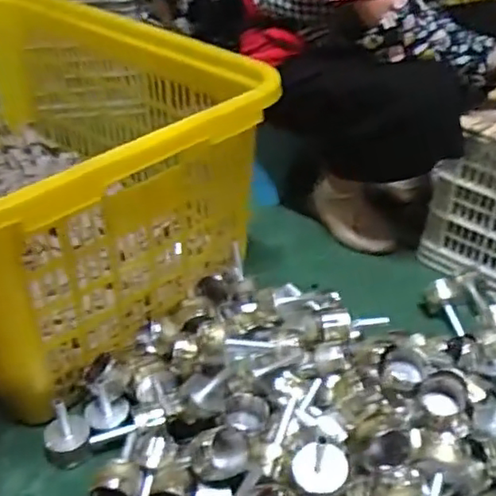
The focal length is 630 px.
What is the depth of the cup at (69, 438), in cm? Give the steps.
Edge pixels: (60, 400), (61, 467)
True size: about 9.4 cm
Apparent size = sqrt((61 - 60)^2 + (467 - 400)^2) = 67 px
Distance from the camera = focal length * true size / apparent size = 630 * 9.4 / 67 = 88.4 cm
